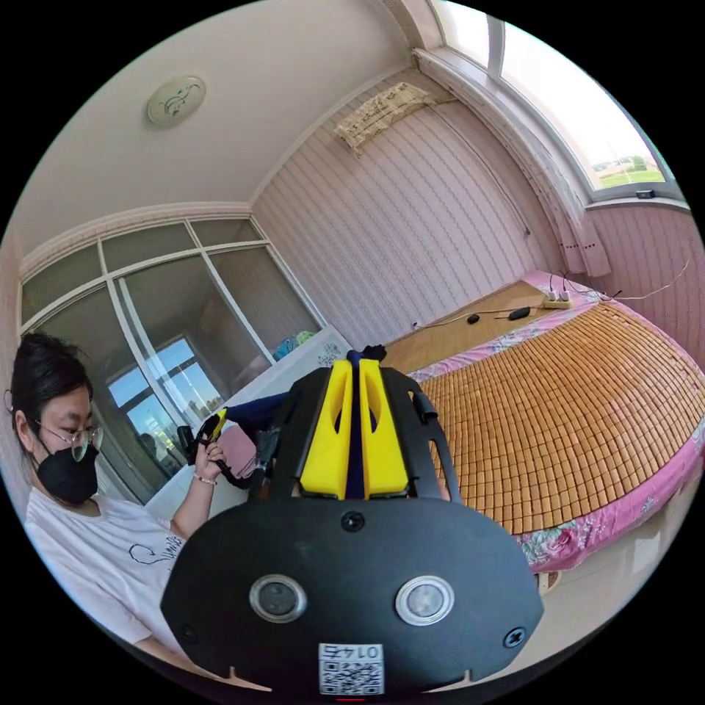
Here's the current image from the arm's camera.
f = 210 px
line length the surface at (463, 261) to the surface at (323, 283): 5.4 ft
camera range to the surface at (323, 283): 8.0 ft
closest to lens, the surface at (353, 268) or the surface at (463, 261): the surface at (463, 261)
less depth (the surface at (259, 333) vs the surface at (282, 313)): the surface at (259, 333)
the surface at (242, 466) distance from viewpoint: 2.8 ft
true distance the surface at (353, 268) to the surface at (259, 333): 4.1 ft
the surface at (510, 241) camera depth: 4.8 ft
